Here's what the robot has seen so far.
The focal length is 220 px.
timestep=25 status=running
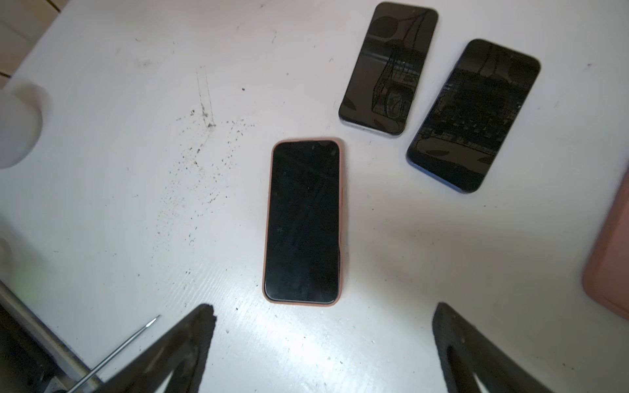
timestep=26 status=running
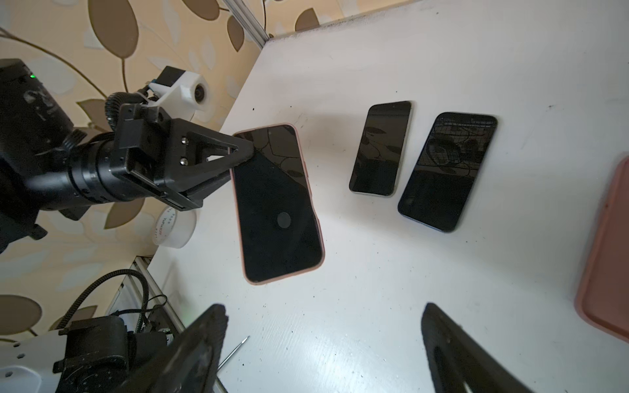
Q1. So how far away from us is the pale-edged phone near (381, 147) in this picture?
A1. Looks like 334 mm.

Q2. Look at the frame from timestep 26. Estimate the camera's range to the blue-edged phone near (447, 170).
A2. About 273 mm.

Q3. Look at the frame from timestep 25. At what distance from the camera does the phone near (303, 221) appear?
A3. Depth: 215 mm.

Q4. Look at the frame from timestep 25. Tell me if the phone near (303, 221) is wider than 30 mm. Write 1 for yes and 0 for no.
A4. 1

